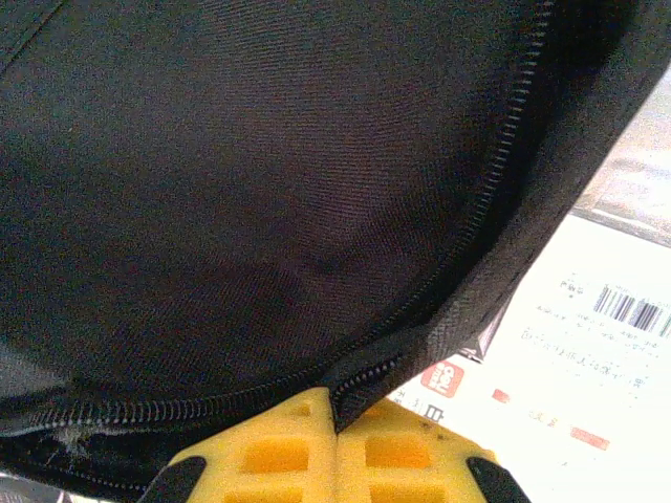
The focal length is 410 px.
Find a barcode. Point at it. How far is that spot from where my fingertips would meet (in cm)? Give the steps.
Where the fingertips would meet: at (338, 411), depth: about 9.3 cm
Barcode: at (621, 306), depth: about 18.5 cm
Ahead = object depth - fingertip depth = 18.5 - 9.3 = 9.2 cm
Right of the fingertips: about 12.9 cm
Down from the fingertips: about -1.2 cm
Distance = sqrt(ahead^2 + right^2 + down^2) = sqrt(9.2^2 + 12.9^2 + (-1.2)^2) = 15.9 cm
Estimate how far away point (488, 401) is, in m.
0.212
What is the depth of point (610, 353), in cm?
18.9
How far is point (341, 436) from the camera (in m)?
0.072
